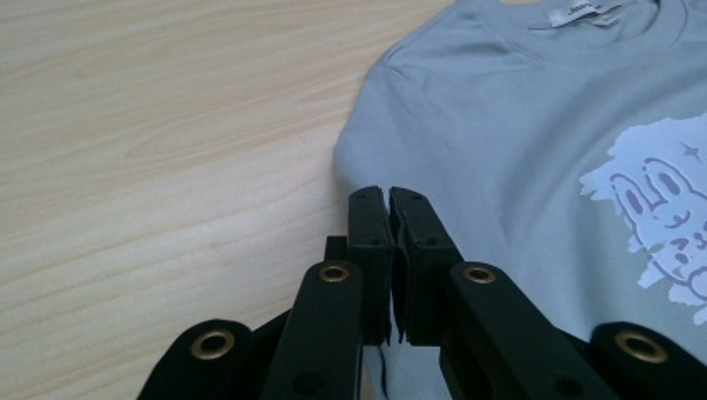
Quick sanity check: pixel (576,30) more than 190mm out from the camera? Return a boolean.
true

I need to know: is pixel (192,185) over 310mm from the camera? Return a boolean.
false

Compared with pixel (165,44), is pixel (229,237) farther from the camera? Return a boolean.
false

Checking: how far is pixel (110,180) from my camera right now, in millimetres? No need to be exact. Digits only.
188

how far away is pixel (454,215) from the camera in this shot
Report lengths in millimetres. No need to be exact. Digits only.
187

